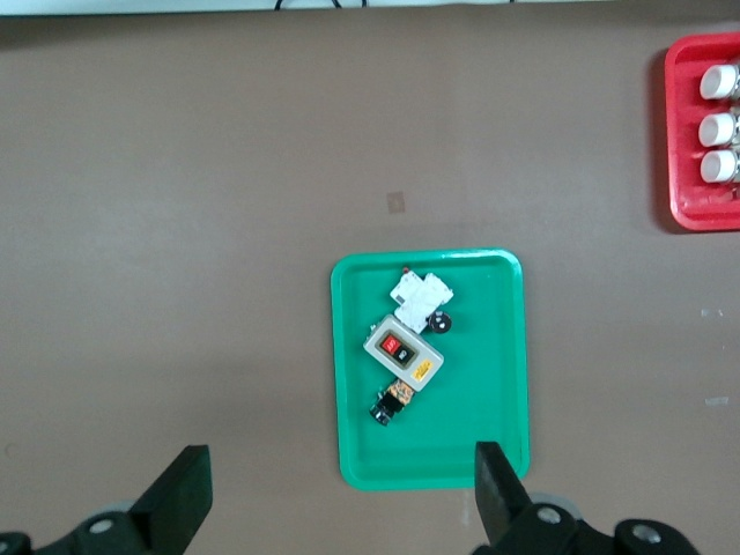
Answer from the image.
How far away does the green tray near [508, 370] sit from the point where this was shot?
63.2 cm
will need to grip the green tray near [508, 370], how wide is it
26.4 cm
